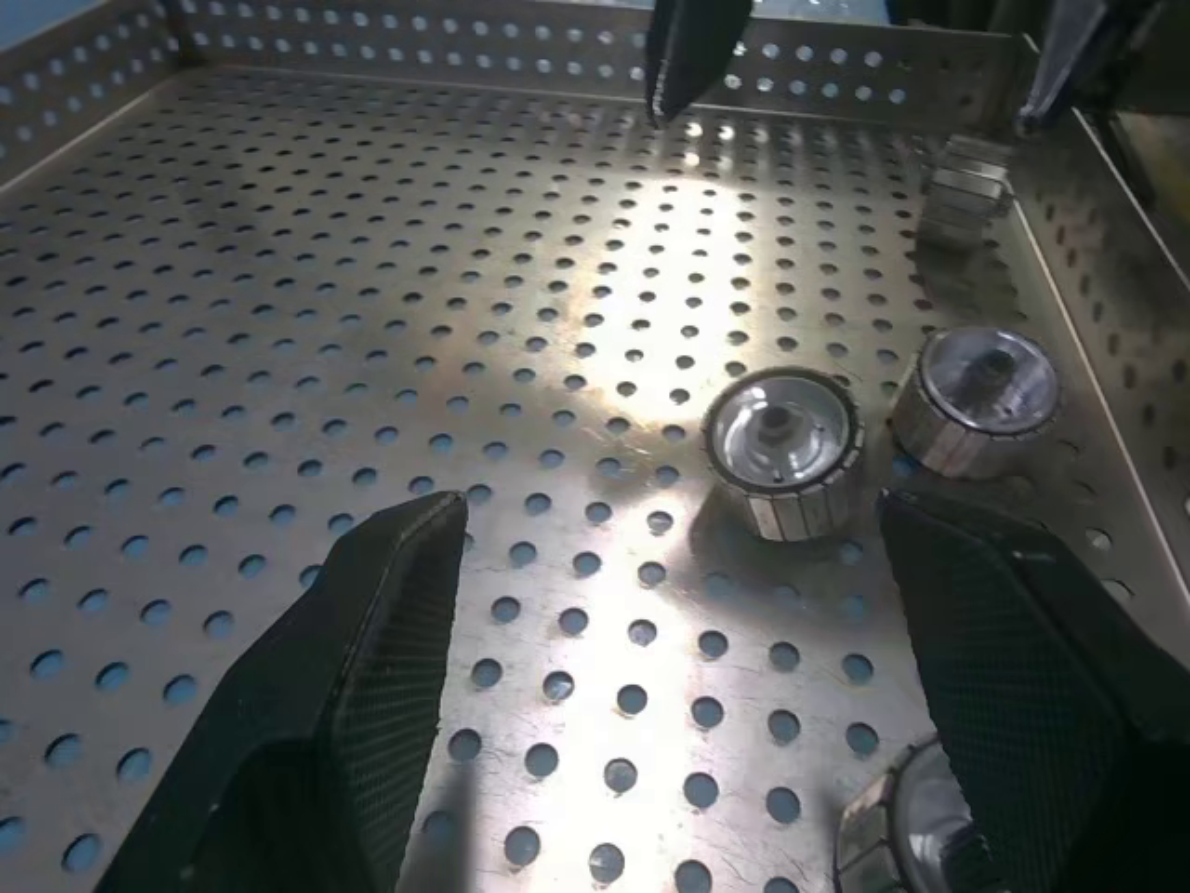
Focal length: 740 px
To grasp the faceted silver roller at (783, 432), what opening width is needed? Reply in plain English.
Approximately 0.032 m.
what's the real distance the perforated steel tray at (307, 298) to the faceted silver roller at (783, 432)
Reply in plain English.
My estimate is 0.161 m.
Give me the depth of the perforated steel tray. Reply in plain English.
Estimated at 0.238 m.
